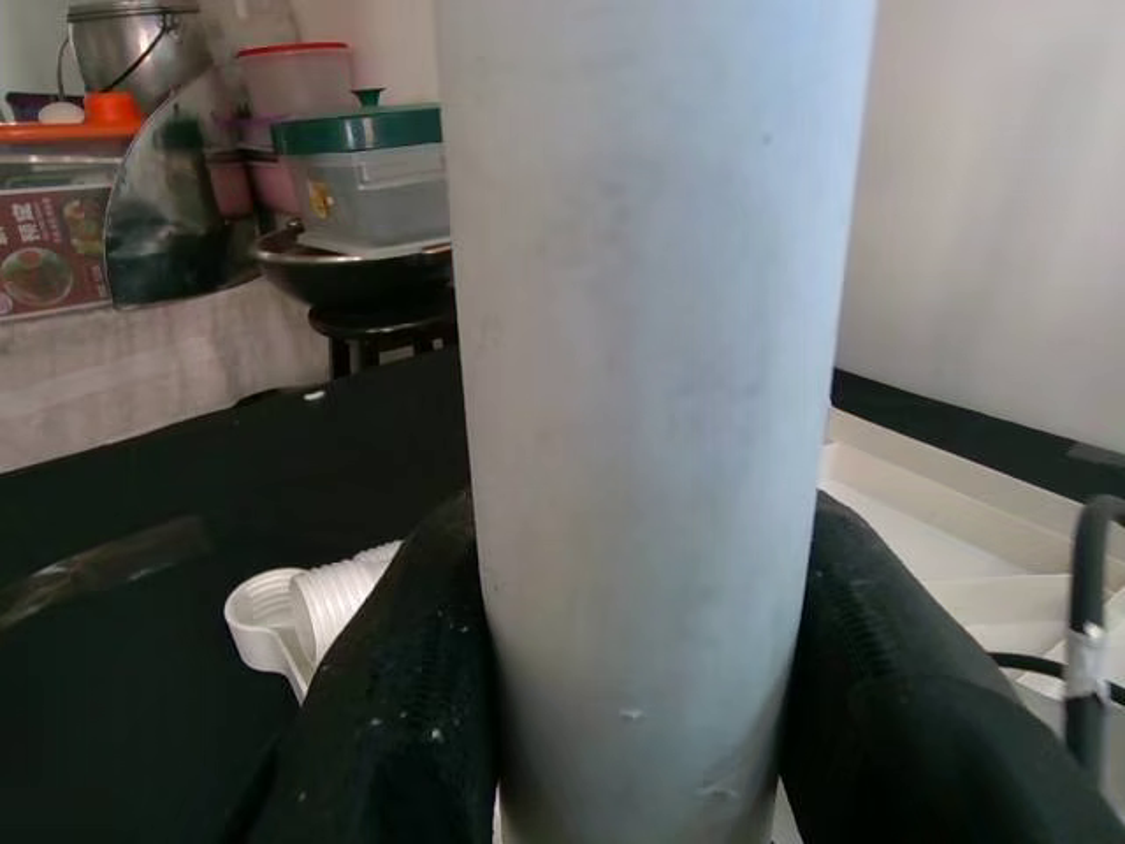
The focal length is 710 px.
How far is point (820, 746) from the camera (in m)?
0.065
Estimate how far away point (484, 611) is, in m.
0.069
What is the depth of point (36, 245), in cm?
96.3
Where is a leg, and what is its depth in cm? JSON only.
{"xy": [651, 350], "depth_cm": 5.3}
